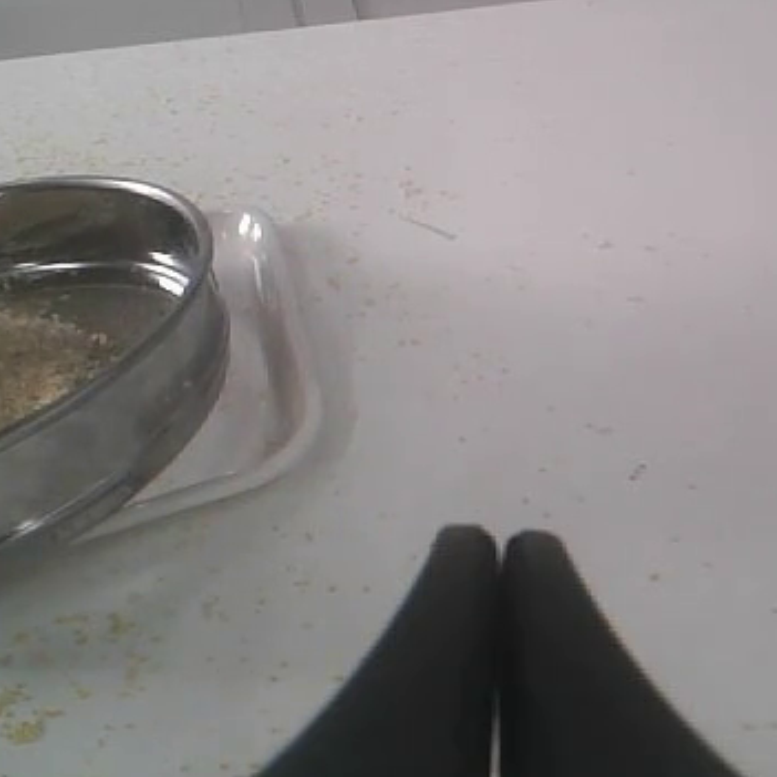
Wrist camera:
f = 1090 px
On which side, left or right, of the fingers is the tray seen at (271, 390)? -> My answer: left.
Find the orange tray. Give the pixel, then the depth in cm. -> I don't see an orange tray.
